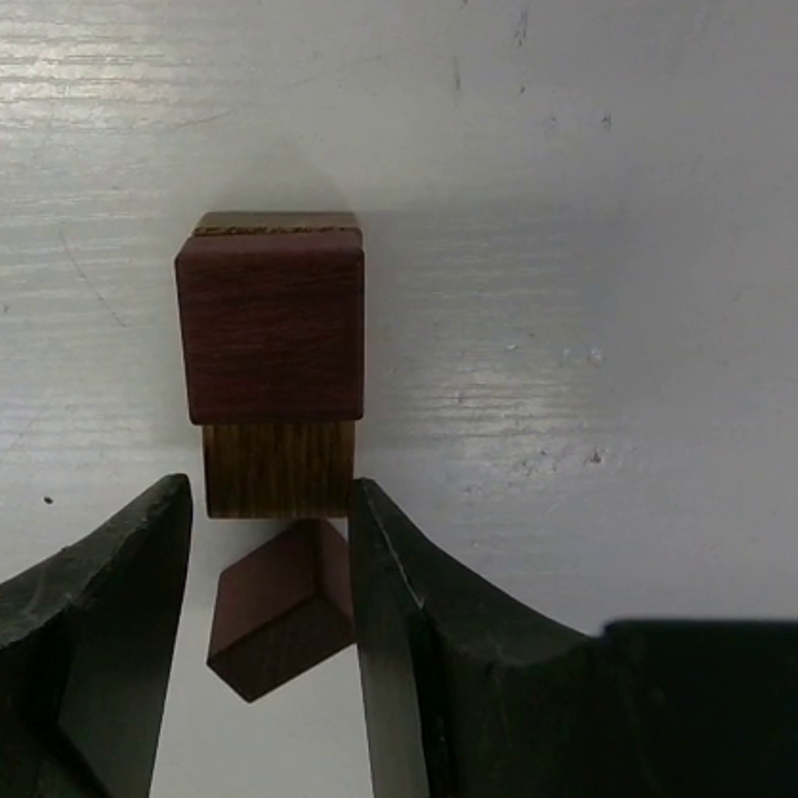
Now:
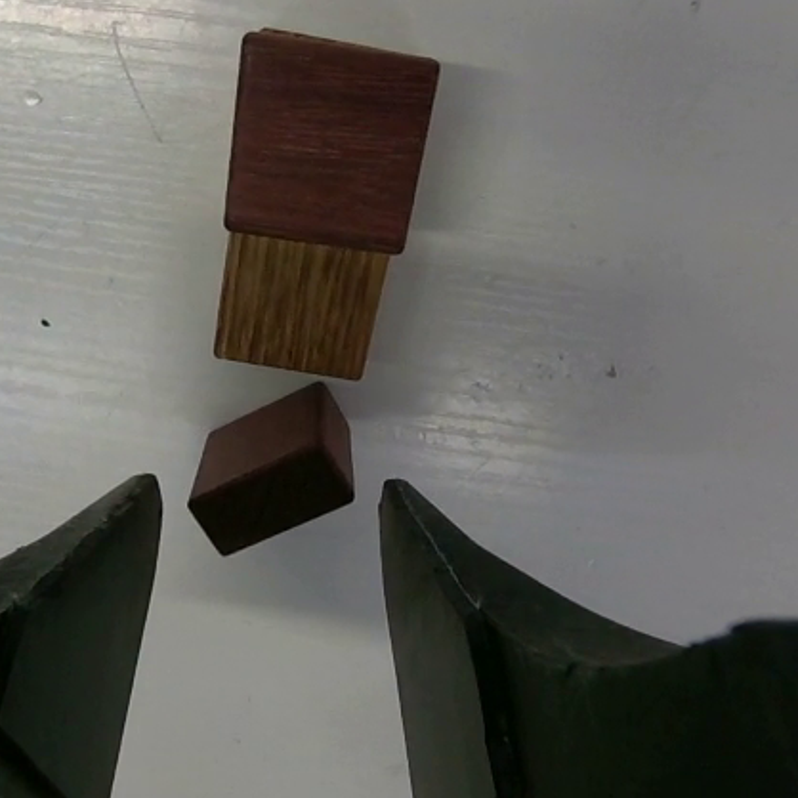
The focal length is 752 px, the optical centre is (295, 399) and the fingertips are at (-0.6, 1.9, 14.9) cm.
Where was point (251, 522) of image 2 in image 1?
[268, 669]
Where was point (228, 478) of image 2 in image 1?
[241, 633]
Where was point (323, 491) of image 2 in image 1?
[329, 634]
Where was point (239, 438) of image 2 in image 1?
[247, 589]
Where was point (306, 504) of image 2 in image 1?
[315, 649]
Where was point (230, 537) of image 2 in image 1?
[251, 685]
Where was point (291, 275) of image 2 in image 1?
[266, 439]
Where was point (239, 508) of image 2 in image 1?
[256, 657]
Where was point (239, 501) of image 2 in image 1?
[255, 650]
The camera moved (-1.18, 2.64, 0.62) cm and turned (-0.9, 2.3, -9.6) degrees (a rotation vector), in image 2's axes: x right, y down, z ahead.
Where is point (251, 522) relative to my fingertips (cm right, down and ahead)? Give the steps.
In image 1: (268, 669)
Lens distortion: small
Corrected for the turn = (268, 669) rotated by (0.9, -2.3, 9.6) degrees = (194, 646)
Disparity in y = 646 - 522 = 124 px
Pixels from centre = 646 - 399 = 247 px
Depth = (focal length * move down - pixels from centre * move ahead) / disparity = (752 * 2.64 - 247 * 0.62) / 124 = (1985.28 - 153.14) / 124 = 1832.14 / 124 = 14.8 cm
Right of the camera = (x - centre x) * depth / focal length = (251 - 295) * 14.8 / 752 = -0.9 cm
Down from the camera = (y - centre y) * depth / focal length = (522 - 399) * 14.8 / 752 = 2.4 cm
Offset = (right, down, depth) - fingertips = (-0.9, 2.4, 14.8) - (-0.6, 1.9, 14.9) = (-0.3, 0.5, -0.1) cm
If I closed now, would that point be between the fingertips? yes
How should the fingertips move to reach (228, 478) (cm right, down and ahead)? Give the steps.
In image 1: (241, 633)
Lens distortion: small
Corrected for the turn = (241, 633) rotated by (0.9, -2.3, 9.6) degrees = (174, 606)
Disparity in y = 606 - 478 = 128 px
Pixels from centre = 606 - 399 = 207 px
Depth = (focal length * move down - pixels from centre * move ahead) / disparity = (752 * 2.64 - 207 * 0.62) / 128 = (1985.28 - 128.34) / 128 = 1856.94 / 128 = 14.5 cm
Right of the camera = (x - centre x) * depth / focal length = (228 - 295) * 14.5 / 752 = -1.3 cm
Down from the camera = (y - centre y) * depth / focal length = (478 - 399) * 14.5 / 752 = 1.5 cm
Offset = (right, down, depth) - fingertips = (-1.3, 1.5, 14.5) - (-0.6, 1.9, 14.9) = (-0.7, -0.4, -0.4) cm
If I closed now, would that point be between the fingertips? yes
